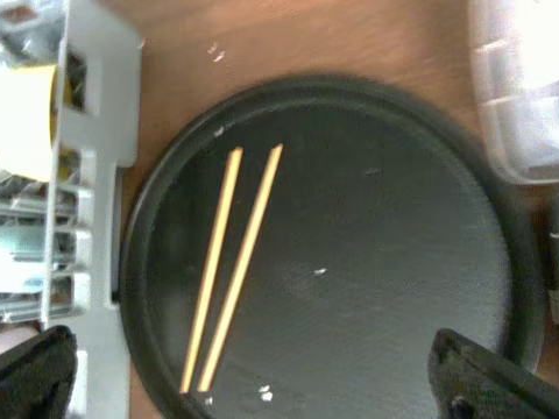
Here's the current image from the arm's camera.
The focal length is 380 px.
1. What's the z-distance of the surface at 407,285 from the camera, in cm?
31.7 cm.
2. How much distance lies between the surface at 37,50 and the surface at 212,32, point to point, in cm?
22.2 cm.
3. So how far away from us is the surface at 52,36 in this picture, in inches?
16.6 in.
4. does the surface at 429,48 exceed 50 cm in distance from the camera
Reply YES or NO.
NO.
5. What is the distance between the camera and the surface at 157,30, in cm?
42.9 cm.
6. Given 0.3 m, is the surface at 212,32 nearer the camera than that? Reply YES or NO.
NO.
